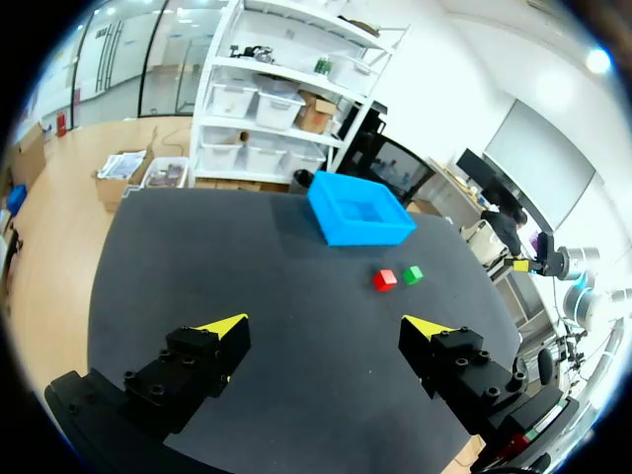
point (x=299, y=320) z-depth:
27.8 centimetres
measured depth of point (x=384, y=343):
30.7 centimetres
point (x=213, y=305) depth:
23.5 centimetres
